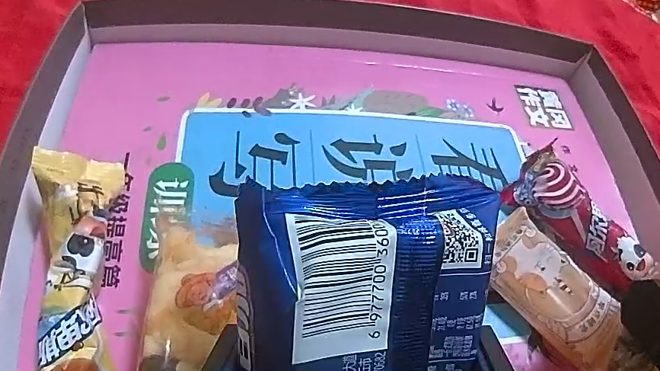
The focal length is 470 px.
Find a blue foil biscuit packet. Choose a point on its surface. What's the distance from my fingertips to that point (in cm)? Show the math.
Where the fingertips would meet: at (361, 336), depth ~ 13.1 cm
Blue foil biscuit packet: at (361, 285), depth ~ 9.2 cm
Ahead = object depth - fingertip depth = 9.2 - 13.1 = -3.9 cm
Right of the fingertips ~ 0.0 cm
Down from the fingertips ~ -2.1 cm
Total distance = sqrt(ahead**2 + right**2 + down**2) = sqrt((-3.9)**2 + 0.0**2 + (-2.1)**2) = 4.4 cm
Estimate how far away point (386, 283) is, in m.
0.094
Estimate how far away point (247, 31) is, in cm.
22.5
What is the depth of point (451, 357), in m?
0.102
